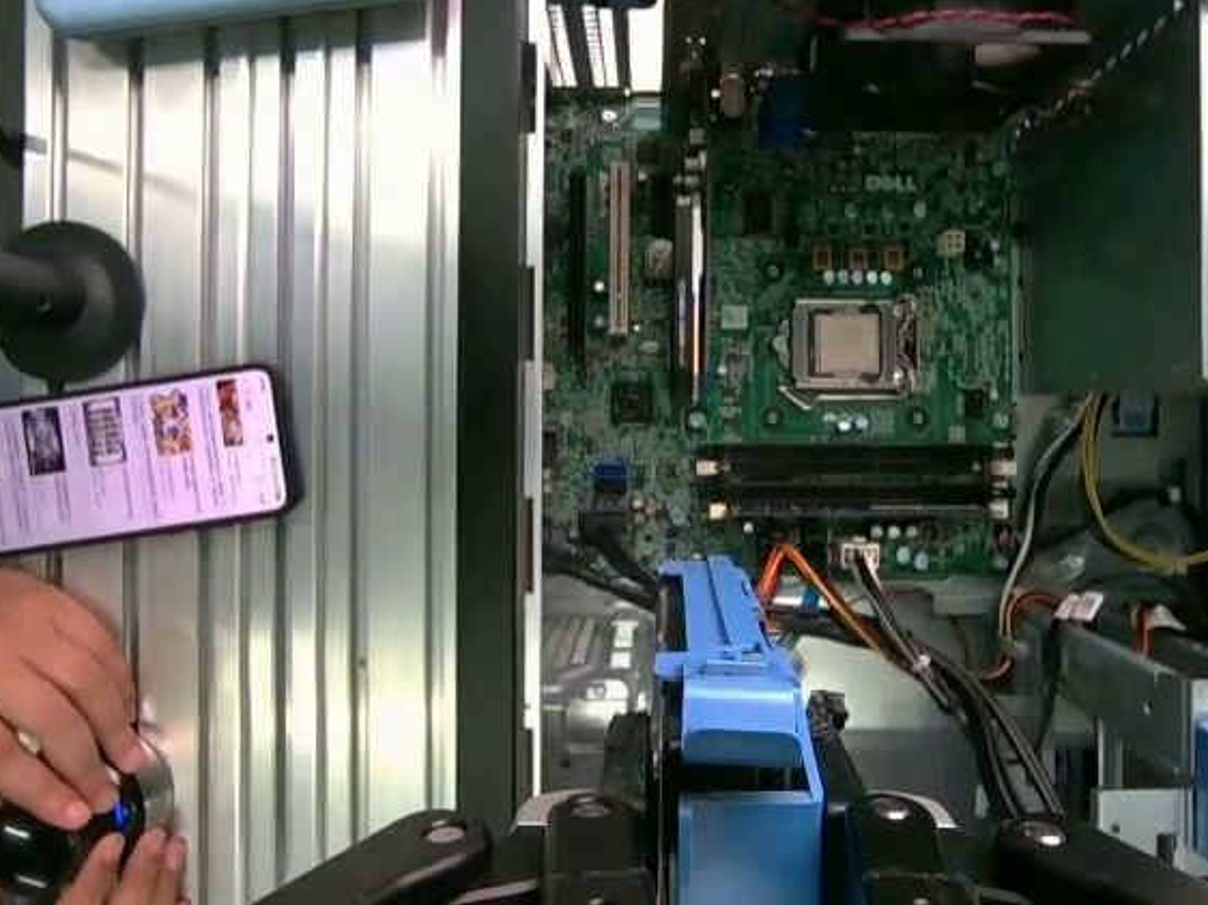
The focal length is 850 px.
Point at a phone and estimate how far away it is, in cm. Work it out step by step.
Location: (168, 454)
Edges: (123, 386), (145, 533)
Apparent size = √((145 - 123)² + (533 - 386)²) = 149 px
True size ≈ 7.6 cm
Distance from the camera = focal length · true size / apparent size = 850 · 7.6 / 149 = 43.4 cm
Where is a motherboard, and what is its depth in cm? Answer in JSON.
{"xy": [781, 325], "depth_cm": 43.3}
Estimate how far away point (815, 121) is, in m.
0.40
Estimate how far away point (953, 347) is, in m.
0.44
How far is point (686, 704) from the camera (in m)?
0.12
